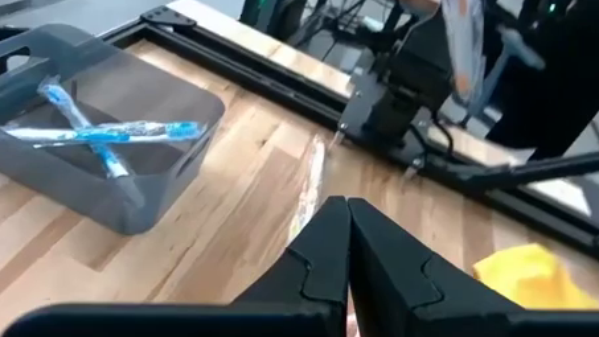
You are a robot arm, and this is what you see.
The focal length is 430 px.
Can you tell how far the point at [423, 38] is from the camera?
Approximately 50 centimetres.

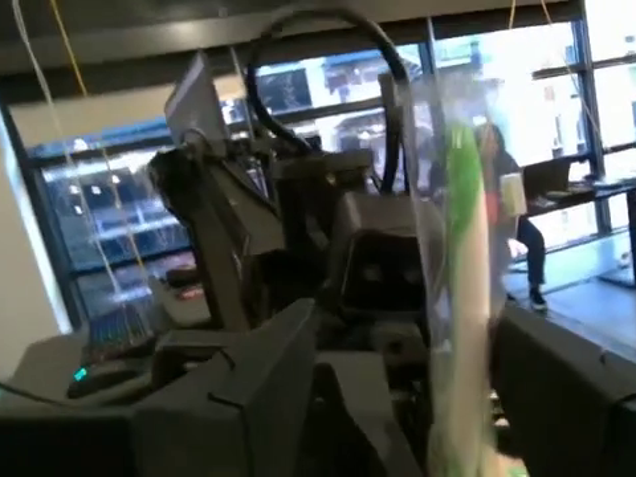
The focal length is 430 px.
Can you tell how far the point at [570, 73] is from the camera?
Approximately 361 centimetres.

